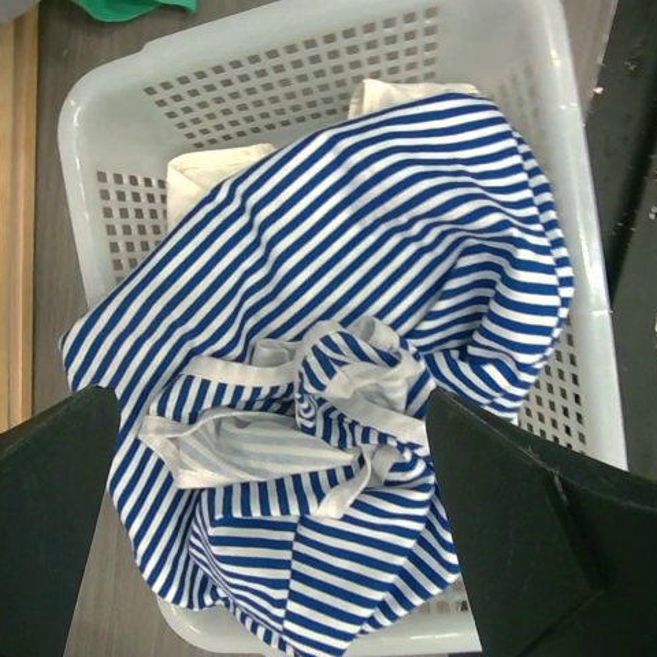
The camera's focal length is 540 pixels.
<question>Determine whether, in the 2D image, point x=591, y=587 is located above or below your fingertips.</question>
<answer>Below</answer>
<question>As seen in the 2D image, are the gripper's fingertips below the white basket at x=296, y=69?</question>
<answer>Yes</answer>
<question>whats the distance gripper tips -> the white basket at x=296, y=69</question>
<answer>Roughly 22.4 cm</answer>
